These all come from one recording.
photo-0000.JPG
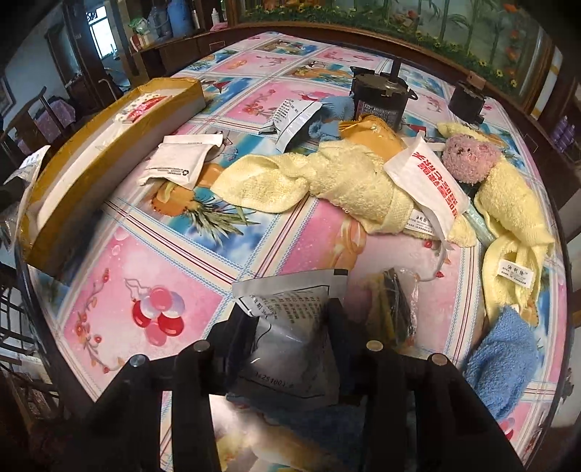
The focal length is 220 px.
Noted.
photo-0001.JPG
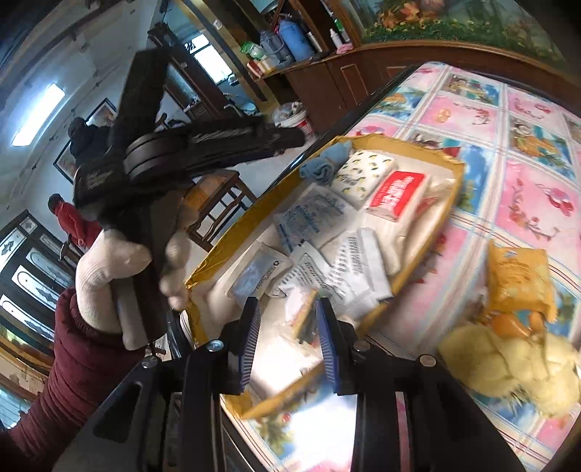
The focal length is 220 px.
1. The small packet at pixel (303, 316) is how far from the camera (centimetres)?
17.5 centimetres.
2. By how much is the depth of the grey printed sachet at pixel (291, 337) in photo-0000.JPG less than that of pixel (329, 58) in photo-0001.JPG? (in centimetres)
88.2 centimetres.
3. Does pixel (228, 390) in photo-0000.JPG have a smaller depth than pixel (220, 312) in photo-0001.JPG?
Yes.
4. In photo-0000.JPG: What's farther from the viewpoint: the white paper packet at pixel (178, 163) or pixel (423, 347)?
The white paper packet at pixel (178, 163).
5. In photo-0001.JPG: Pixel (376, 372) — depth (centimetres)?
6.3 centimetres.
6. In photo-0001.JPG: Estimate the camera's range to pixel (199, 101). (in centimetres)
298.9 centimetres.
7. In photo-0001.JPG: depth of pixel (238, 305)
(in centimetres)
24.0 centimetres.
